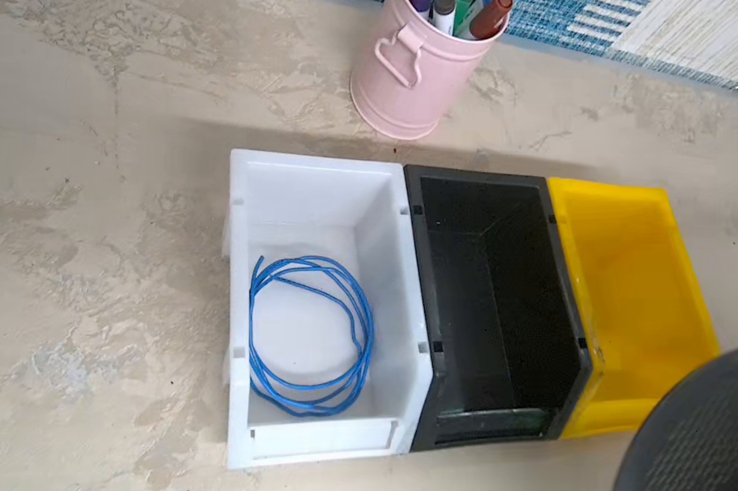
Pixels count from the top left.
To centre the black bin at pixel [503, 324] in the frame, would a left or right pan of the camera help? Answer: Right
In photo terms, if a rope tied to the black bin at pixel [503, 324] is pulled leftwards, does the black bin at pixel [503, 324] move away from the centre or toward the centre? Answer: Toward the centre
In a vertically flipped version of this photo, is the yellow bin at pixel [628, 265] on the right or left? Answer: Right
